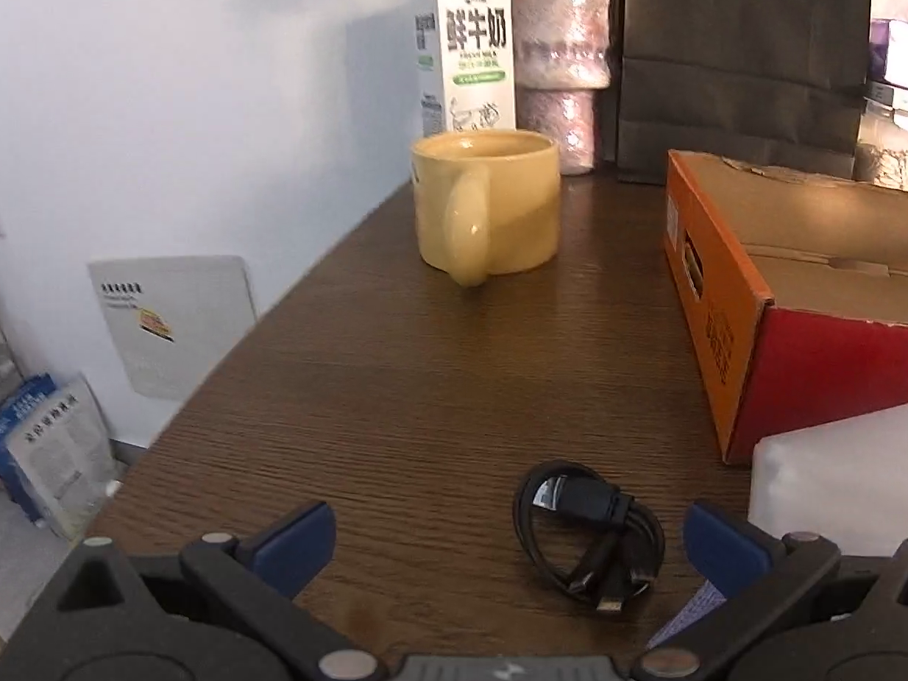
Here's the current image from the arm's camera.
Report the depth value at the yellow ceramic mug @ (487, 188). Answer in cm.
28.7 cm.

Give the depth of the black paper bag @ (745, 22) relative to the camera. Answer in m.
0.417 m.

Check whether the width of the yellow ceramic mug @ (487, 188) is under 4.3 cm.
No.

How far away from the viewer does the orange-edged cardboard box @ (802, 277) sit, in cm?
34.0 cm.

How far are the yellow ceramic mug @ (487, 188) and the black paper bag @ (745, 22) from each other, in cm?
36.0 cm.

